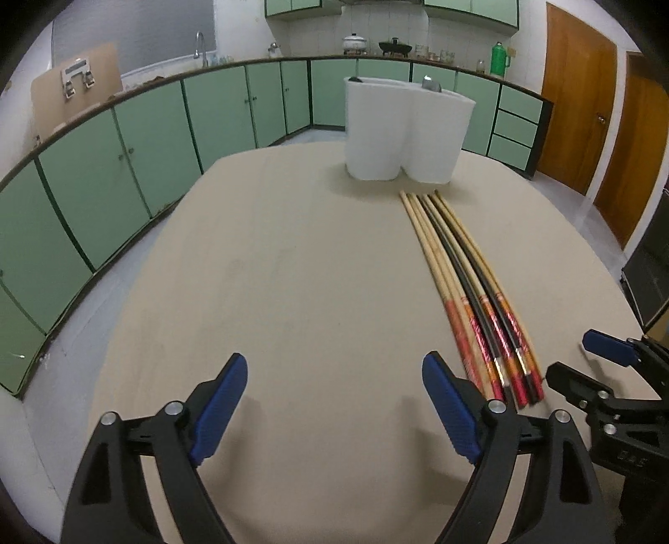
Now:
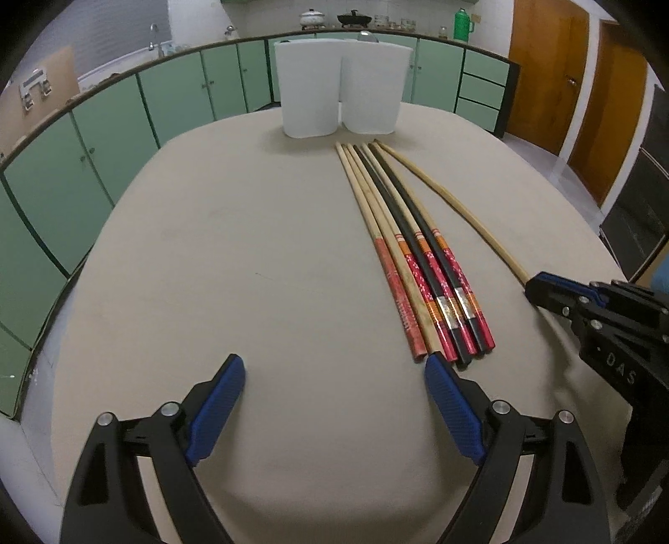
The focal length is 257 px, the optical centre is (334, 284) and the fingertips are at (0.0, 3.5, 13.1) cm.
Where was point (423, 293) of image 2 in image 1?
[483, 353]
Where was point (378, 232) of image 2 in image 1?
[448, 293]
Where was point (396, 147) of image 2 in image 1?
[453, 201]
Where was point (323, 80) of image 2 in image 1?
[393, 127]
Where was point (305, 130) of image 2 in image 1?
[369, 173]
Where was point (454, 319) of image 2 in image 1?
[509, 377]
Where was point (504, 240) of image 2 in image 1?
[549, 303]
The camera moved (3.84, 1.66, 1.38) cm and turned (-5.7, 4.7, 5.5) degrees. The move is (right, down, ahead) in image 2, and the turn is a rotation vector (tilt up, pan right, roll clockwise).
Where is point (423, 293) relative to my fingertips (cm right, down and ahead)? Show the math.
Match in image 1: (483, 353)
Lens distortion: too large to triangulate
Depth ≈ 13.9 cm
Right of the camera ≈ 5.0 cm
Down from the camera ≈ 0.5 cm
Offset = (right, down, depth) - fingertips = (5.0, 0.5, 13.9) - (0.0, 3.5, 13.1) = (5.0, -3.0, 0.8) cm
Between the fingers? no
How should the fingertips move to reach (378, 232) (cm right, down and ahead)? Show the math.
Match in image 1: (448, 293)
Lens distortion: too large to triangulate
Depth ≈ 16.7 cm
Right of the camera ≈ 3.0 cm
Down from the camera ≈ -3.5 cm
Offset = (right, down, depth) - fingertips = (3.0, -3.5, 16.7) - (0.0, 3.5, 13.1) = (3.0, -7.0, 3.6) cm
Between the fingers? no
